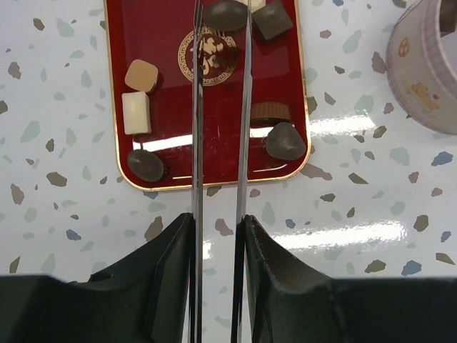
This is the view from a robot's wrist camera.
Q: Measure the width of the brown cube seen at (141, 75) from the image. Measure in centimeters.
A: 2.8 cm or so.
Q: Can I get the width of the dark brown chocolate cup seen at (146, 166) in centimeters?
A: Something like 2.4 cm.
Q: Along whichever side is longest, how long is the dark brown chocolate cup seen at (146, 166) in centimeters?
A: 3.6 cm, roughly.
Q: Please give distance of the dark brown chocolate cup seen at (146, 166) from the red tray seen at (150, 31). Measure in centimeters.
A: Looks like 12.8 cm.
